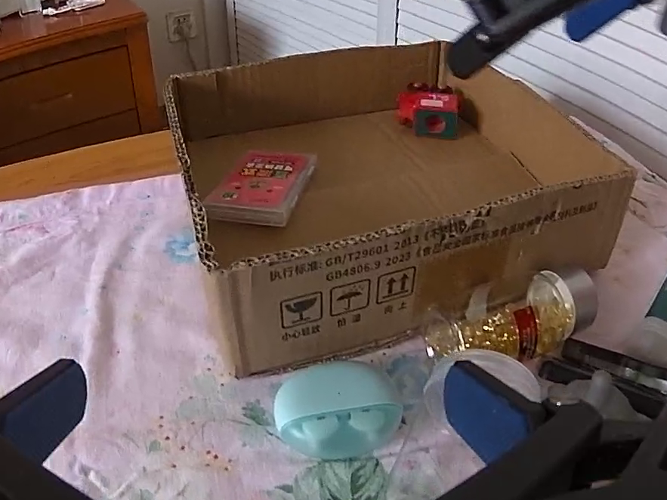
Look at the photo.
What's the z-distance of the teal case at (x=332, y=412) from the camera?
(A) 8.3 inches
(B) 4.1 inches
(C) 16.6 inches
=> A
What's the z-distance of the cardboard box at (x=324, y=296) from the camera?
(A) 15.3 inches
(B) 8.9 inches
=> B
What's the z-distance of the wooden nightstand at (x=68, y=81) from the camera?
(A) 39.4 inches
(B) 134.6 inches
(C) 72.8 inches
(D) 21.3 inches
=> A
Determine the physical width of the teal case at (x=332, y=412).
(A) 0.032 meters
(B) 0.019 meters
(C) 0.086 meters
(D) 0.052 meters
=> D
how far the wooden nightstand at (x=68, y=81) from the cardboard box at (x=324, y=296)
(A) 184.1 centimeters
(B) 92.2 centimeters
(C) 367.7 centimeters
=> B
